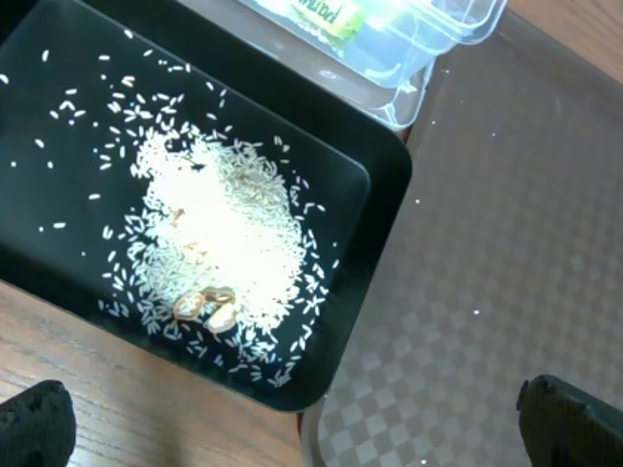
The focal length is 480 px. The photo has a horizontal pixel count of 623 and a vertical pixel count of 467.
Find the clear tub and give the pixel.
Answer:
(458,3)

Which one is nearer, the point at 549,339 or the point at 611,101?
the point at 549,339

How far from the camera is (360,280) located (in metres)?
0.31

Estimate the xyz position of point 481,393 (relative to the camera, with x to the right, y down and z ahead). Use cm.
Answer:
(11.9, 11.2, 33.9)

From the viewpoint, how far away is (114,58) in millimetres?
304

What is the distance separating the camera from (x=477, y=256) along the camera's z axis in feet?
1.19

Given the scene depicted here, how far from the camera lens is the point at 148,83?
0.31 meters

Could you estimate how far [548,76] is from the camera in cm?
43.1

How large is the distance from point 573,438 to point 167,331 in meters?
0.24

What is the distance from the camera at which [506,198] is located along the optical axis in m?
0.39

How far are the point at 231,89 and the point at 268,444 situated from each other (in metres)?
0.23

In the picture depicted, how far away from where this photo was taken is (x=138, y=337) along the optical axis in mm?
272

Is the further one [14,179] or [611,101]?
[611,101]

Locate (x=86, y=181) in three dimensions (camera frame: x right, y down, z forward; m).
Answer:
(-0.134, -0.031, 0.281)

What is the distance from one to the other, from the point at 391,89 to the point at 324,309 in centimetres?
17.8

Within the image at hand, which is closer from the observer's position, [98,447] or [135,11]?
[98,447]

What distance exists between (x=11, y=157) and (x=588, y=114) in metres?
0.46

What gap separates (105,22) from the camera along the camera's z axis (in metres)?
0.31
